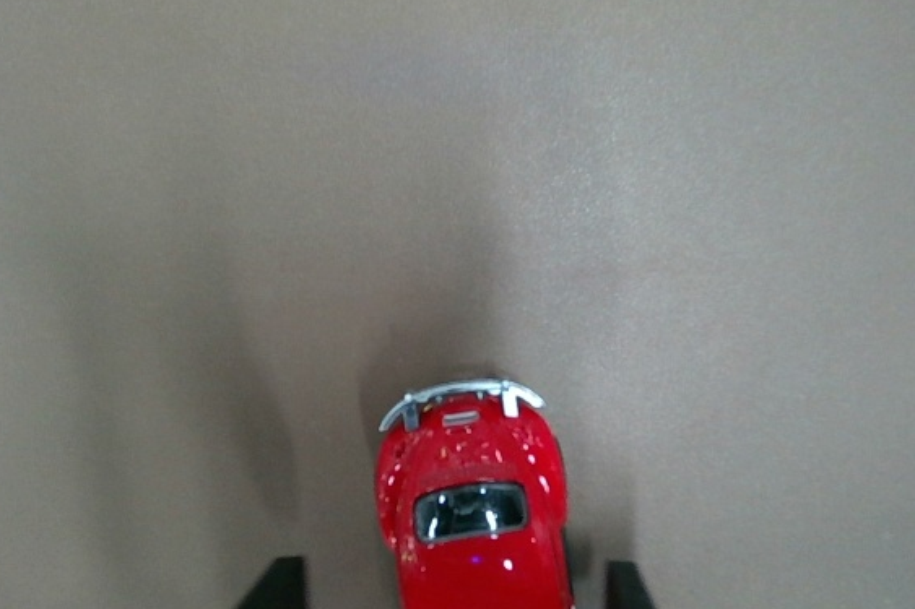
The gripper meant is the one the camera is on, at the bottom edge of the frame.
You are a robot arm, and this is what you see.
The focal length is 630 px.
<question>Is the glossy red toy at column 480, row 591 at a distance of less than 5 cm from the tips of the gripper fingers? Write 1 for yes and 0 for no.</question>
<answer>1</answer>
